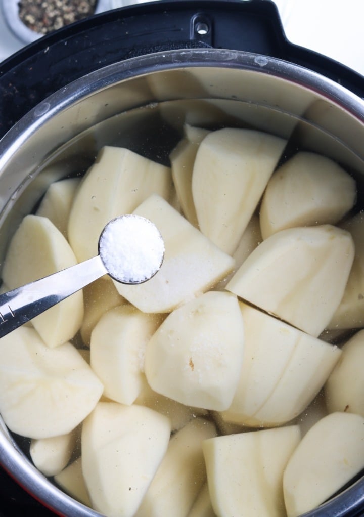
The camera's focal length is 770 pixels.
How far away does the peeled potato chunk at pixel x=298, y=275 sit from the point where this was shot? Answer in metres. No need to be exact. Return JSON.
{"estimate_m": 0.38}
How much distance lies between the peeled potato chunk at pixel x=298, y=275 and the metal measuring spoon bowl at pixel x=131, y=249, point to point? Answer in metres. No need to be exact. Return JSON.
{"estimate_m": 0.08}
Could you estimate how far the metal measuring spoon bowl at pixel x=131, y=249 is from the camera? Answer in metres. No need to be exact. Return JSON.
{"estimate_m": 0.37}
please estimate depth for pixel x=254, y=410
Answer in metres. No need to be exact. Return JSON.
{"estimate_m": 0.38}
Measure the straight-line distance from pixel x=58, y=258 to pixel x=294, y=204. Answer in metres. No need to be exact. Return JSON.
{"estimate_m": 0.12}
Would pixel x=293, y=258 be more than 0.8 m from the camera in this shot? Return JSON.
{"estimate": false}
